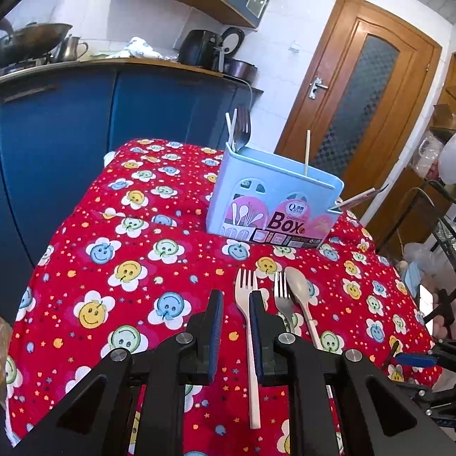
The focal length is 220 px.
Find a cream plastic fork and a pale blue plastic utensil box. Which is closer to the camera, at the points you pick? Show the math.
Cream plastic fork: pixel (245, 284), depth ≈ 23.5 cm
Pale blue plastic utensil box: pixel (263, 198), depth ≈ 26.0 cm
Compare the depths: 23.5 < 26.0
Closer to the camera: cream plastic fork
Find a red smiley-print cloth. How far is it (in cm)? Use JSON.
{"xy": [124, 273], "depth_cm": 19.7}
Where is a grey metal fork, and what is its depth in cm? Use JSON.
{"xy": [284, 304], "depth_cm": 23.1}
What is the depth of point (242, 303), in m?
0.214
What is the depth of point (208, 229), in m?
0.295
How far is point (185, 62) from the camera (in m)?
0.917
